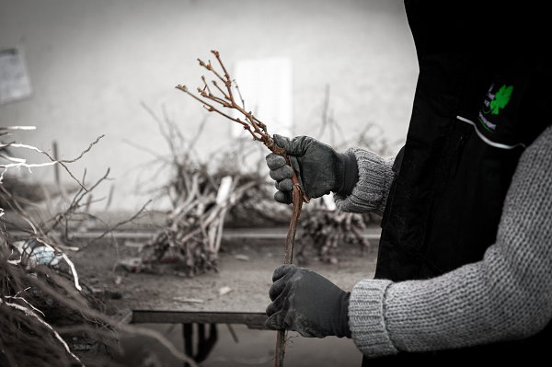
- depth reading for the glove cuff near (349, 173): 86.0 cm
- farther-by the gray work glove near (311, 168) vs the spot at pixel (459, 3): 22.9 cm
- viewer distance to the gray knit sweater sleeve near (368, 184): 83.0 cm
